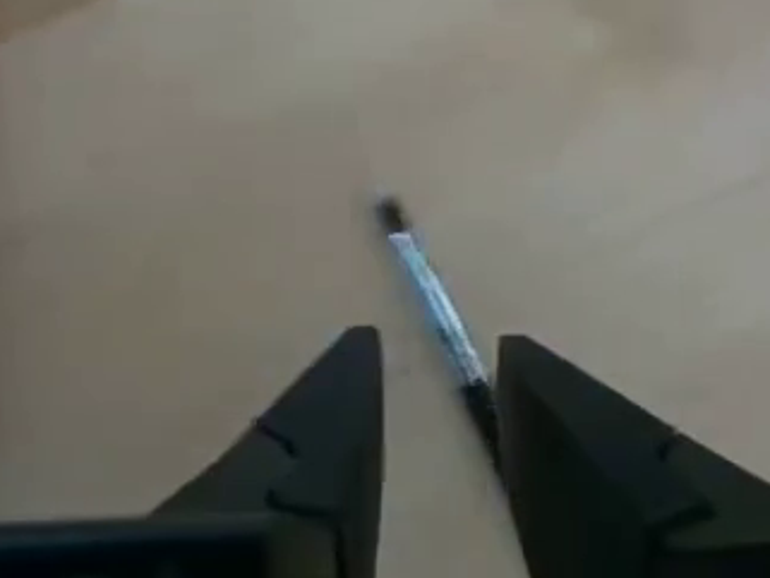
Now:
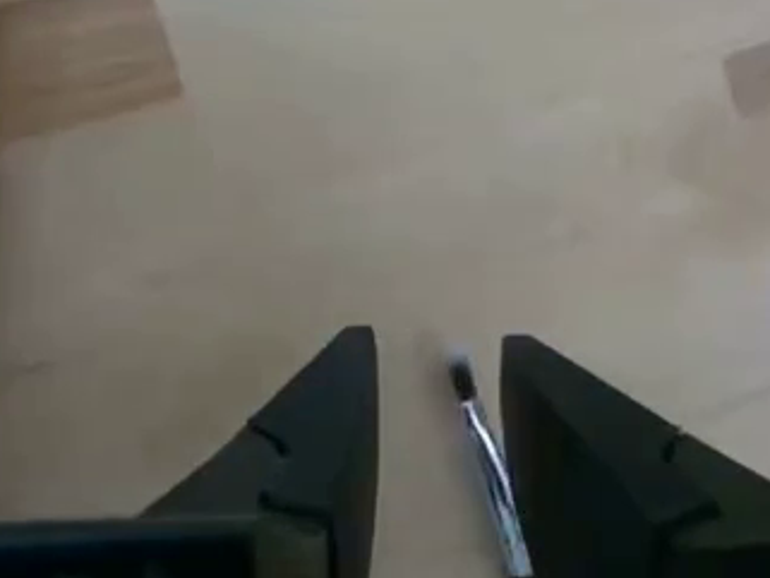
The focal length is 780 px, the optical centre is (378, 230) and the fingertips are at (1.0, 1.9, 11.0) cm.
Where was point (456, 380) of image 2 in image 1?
[385, 214]
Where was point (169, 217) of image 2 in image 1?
[116, 103]
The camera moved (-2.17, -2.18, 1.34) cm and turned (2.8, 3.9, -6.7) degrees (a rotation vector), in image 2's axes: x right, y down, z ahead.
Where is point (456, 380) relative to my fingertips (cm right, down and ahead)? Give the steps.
Match in image 1: (385, 214)
Lens distortion: small
Corrected for the turn = (385, 214) rotated by (-2.8, -3.9, 6.7) degrees = (332, 250)
Disparity in y = 250 - 380 = -130 px
Pixels from centre = 250 - 230 = 20 px
Depth = (focal length × move down - pixels from centre × move ahead) / disparity = (780 × (-2.18) - 20 × 1.34) / (-130) = (-1700.4 - 26.8) / (-130) = -1727.2 / (-130) = 13.3 cm
Right of the camera = (x - centre x) × depth / focal length = (456 - 378) × 13.3 / 780 = 1.3 cm
Down from the camera = (y - centre y) × depth / focal length = (380 - 230) × 13.3 / 780 = 2.6 cm
Offset = (right, down, depth) - fingertips = (1.3, 2.6, 13.3) - (1.0, 1.9, 11.0) = (0.3, 0.7, 2.3) cm
Would closing now pinch that exact spot? no
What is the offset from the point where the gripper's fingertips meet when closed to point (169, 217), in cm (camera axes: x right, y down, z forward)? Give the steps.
Match in image 1: (116, 103)
Lens distortion: small
Corrected for the turn = (116, 103) rotated by (-2.8, -3.9, 6.7) degrees = (73, 106)
Disparity in y = 106 - 217 = -111 px
Pixels from centre = 106 - 230 = -124 px
Depth = (focal length × move down - pixels from centre × move ahead) / disparity = (780 × (-2.18) - (-124) × 1.34) / (-111) = (-1700.4 - (-166.16)) / (-111) = -1534.24 / (-111) = 13.8 cm
Right of the camera = (x - centre x) × depth / focal length = (169 - 378) × 13.8 / 780 = -3.7 cm
Down from the camera = (y - centre y) × depth / focal length = (217 - 230) × 13.8 / 780 = -0.2 cm
Offset = (right, down, depth) - fingertips = (-3.7, -0.2, 13.8) - (1.0, 1.9, 11.0) = (-4.7, -2.1, 2.8) cm
Would closing now pinch that exact spot? no
